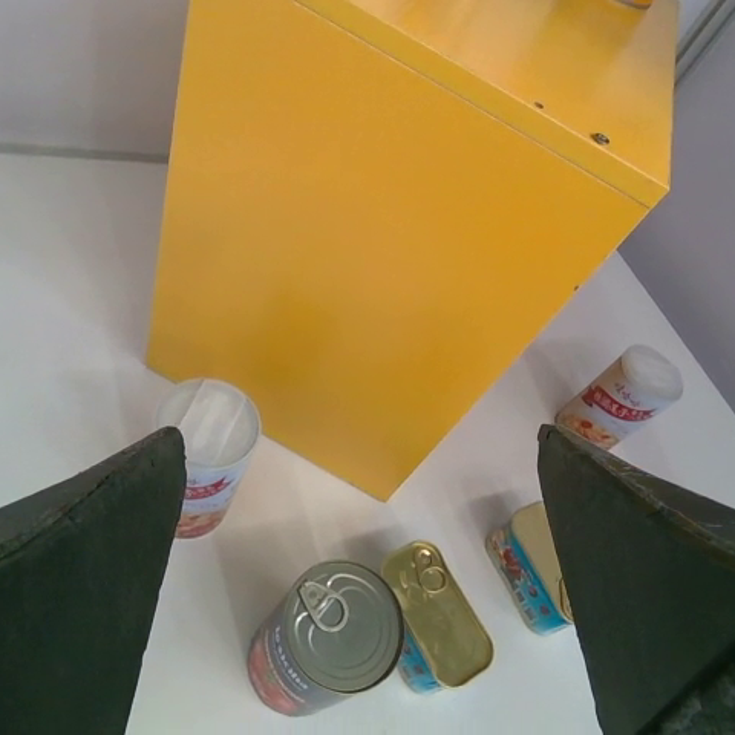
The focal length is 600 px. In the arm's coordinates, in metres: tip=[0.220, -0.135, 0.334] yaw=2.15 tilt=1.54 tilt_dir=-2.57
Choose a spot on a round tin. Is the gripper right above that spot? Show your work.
Round tin: pixel (213, 483)
Going straight down, the gripper lands at: (193, 681)
Gap right in the picture ~ -0.017 m, after correcting for the viewing angle (in raw pixels, the point is right of the landing spot)
Gap up in the picture ~ 0.095 m
Picture right, in the arm's axes = (cos(yaw), sin(yaw)) = (cos(2.15), sin(2.15)) = (-0.547, 0.837)
Picture up, in the arm's axes = (-sin(yaw), cos(yaw)) = (-0.837, -0.547)
Move = gap right * picture right + gap up * picture up = -0.017 * (-0.547, 0.837) + 0.095 * (-0.837, -0.547) = (-0.070, -0.066) m
Target = tip + move = (0.220, -0.135) + (-0.070, -0.066) = (0.150, -0.201) m
Distance to move = sqrt((-0.070)**2 + (-0.066)**2) = 0.096 m
Lined up (within 0.02 m)? 0.096 >= 0.02, so no
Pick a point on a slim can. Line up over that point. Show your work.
Slim can: pixel (522, 555)
Going straight down, the gripper lands at: (193, 681)
Gap right in the picture ~ 0.243 m
Gap up in the picture ~ 0.101 m
Picture right, in the arm's axes = (cos(yaw), sin(yaw)) = (cos(2.15), sin(2.15)) = (-0.547, 0.837)
Picture up, in the arm's axes = (-sin(yaw), cos(yaw)) = (-0.837, -0.547)
Move = gap right * picture right + gap up * picture up = 0.243 * (-0.547, 0.837) + 0.101 * (-0.837, -0.547) = (-0.217, 0.148) m
Target = tip + move = (0.220, -0.135) + (-0.217, 0.148) = (0.003, 0.013) m
Distance to move = sqrt((-0.217)**2 + 0.148**2) = 0.263 m
Lined up before the move (within 0.02 m)? 0.263 >= 0.02, so no
